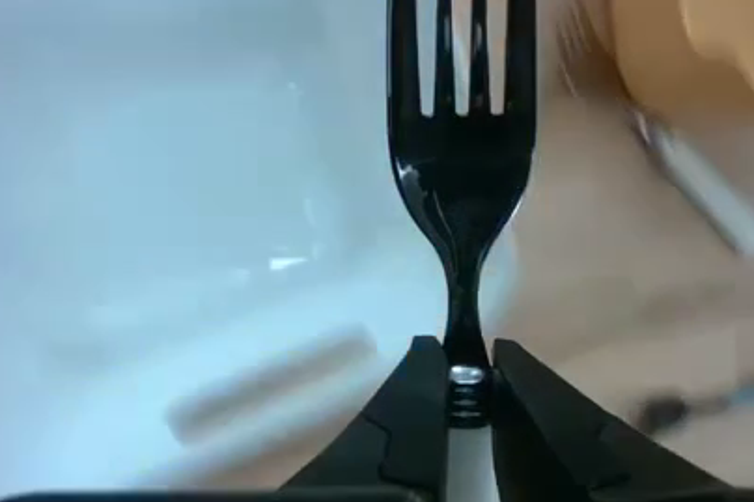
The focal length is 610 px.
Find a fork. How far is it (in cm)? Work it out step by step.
Pixel: (458, 152)
Edges: (394, 172), (529, 172)
Size in pixels = 529 - 394 = 135 px
Physical size ≈ 2.3 cm
Depth = focal length * physical size / size in pixels = 610 * 2.3 / 135 = 10.4 cm
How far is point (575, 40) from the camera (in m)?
0.25
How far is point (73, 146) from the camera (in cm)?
18.9
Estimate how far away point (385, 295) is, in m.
0.24
